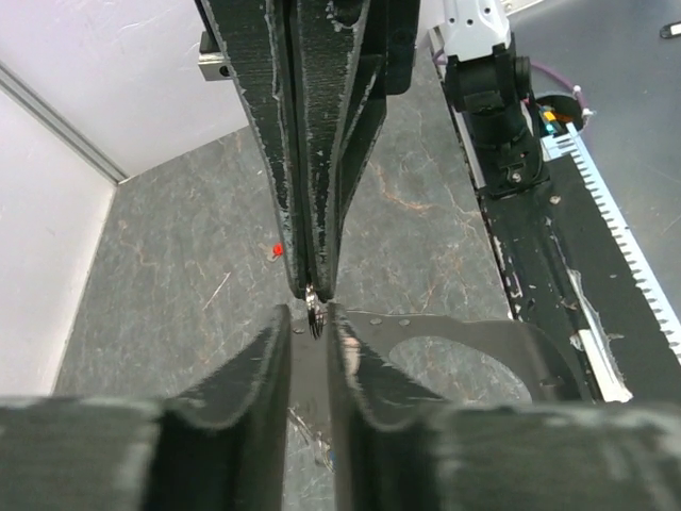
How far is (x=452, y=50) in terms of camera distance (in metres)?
0.491

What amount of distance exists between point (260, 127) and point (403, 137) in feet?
1.977

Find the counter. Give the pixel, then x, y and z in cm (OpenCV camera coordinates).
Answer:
(175, 298), at (-26.1, 6.8, 71.1)

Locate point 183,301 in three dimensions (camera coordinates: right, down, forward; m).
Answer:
(-0.244, 0.072, 0.699)

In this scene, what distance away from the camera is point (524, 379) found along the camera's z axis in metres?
0.449

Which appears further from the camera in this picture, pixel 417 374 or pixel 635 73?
pixel 635 73

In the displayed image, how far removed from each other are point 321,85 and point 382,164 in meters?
0.577

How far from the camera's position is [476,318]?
0.501m

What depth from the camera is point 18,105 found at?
32.74 inches

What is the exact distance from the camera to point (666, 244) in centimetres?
46.2

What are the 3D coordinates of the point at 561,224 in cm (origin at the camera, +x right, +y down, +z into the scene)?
(24.2, -3.4, 51.8)

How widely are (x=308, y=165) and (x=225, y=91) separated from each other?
831 millimetres

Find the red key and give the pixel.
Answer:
(277,251)

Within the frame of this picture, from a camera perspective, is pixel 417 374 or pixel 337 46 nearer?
pixel 337 46

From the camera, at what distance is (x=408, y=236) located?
594mm

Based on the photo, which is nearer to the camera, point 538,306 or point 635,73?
point 538,306

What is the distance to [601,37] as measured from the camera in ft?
2.103

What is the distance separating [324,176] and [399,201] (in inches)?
20.28

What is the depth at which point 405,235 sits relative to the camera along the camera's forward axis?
596 millimetres
